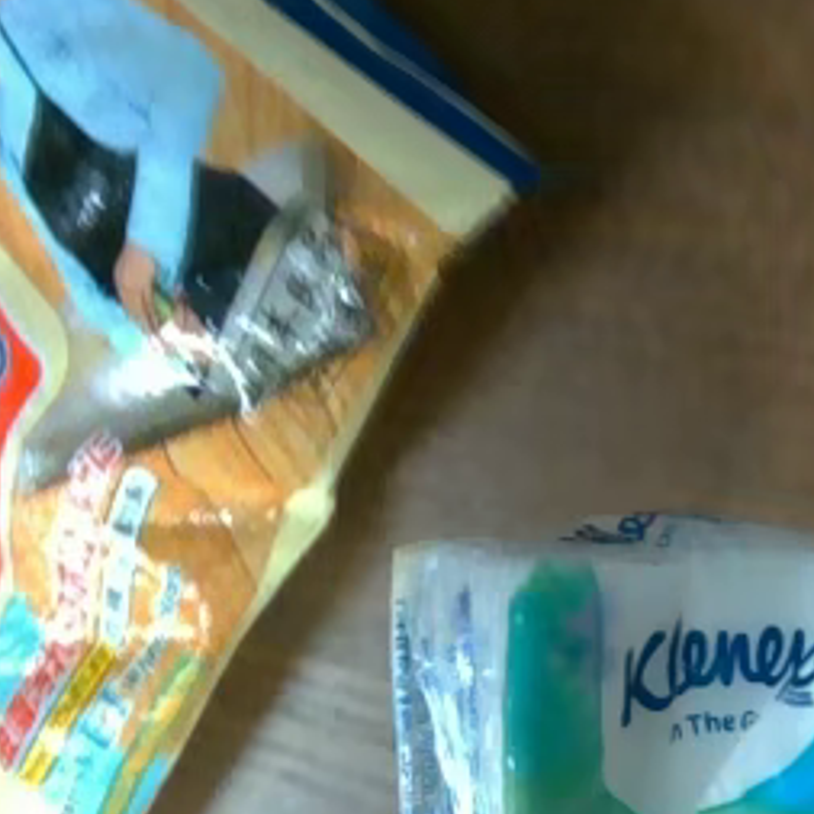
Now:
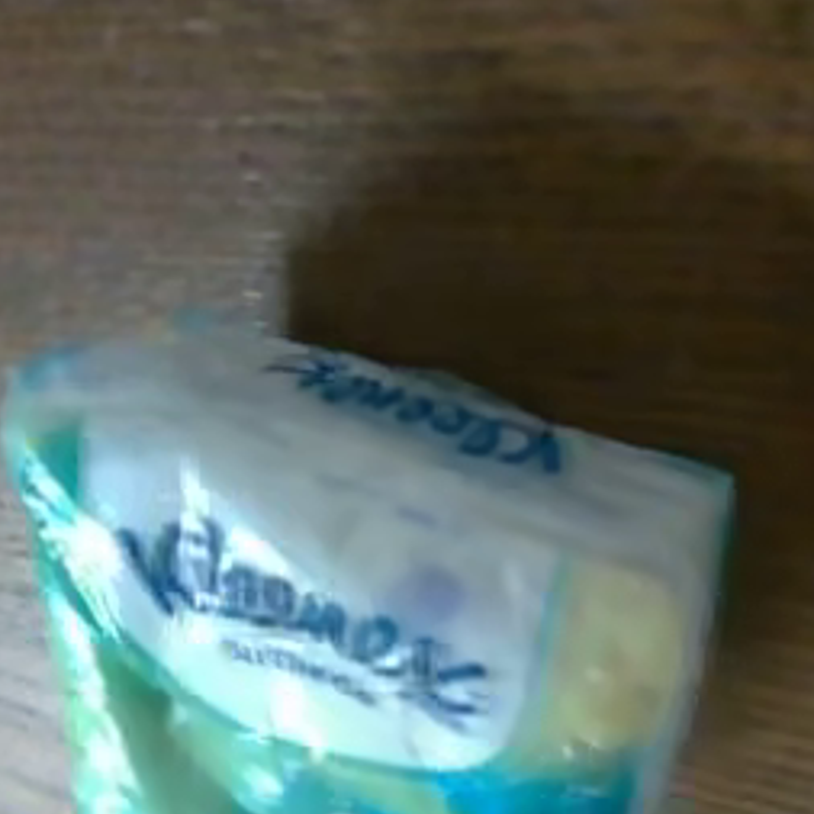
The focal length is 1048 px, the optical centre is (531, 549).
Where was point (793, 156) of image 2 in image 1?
out of view
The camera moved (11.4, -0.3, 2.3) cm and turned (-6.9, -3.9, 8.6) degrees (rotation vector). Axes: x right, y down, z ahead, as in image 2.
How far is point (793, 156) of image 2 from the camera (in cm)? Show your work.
Match in image 1: out of view, so can't triangulate
Depth ≈ 7.4 cm
